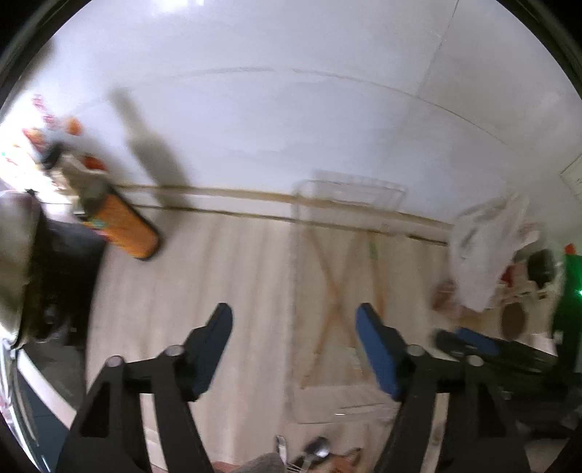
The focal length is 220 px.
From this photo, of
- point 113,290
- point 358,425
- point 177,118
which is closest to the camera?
point 177,118

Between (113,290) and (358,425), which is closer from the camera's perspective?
(358,425)

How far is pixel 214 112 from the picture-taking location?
0.20 metres

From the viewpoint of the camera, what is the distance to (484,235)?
24.0 cm

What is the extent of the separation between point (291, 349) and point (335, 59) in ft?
1.16

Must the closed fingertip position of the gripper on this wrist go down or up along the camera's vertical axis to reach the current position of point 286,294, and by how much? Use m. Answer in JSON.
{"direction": "down", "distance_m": 0.036}

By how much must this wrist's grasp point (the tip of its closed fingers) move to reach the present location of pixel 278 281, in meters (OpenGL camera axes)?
(-0.027, -0.017, -0.209)

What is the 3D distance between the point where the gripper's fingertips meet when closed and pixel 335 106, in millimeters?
191

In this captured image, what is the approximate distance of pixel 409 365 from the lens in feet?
0.22

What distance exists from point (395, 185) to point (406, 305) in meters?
0.20

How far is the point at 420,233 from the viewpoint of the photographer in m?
0.37

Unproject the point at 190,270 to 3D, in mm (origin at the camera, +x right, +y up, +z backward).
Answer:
(-174, -36, -339)

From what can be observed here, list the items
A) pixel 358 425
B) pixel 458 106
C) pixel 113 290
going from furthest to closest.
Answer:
pixel 113 290
pixel 358 425
pixel 458 106

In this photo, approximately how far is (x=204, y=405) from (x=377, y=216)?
0.42 m

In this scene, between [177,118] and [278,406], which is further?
[278,406]

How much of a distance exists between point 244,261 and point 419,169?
291 mm

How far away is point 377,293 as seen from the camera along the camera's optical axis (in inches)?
13.32

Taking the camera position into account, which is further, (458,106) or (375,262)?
(375,262)

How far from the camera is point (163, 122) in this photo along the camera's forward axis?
20.7 centimetres

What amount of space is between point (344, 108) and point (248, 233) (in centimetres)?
24.5

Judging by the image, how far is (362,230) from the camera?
0.37 metres

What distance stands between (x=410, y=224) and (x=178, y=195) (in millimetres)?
408

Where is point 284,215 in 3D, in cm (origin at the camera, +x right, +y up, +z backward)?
(-1.9, 5.4, -37.2)

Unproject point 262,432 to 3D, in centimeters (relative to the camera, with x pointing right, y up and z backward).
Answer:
(-5.2, -28.1, -25.3)

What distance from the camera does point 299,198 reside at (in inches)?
13.40

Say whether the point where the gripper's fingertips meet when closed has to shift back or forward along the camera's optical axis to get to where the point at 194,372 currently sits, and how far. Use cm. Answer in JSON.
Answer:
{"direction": "back", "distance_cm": 6.3}

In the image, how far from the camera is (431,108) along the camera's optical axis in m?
0.17
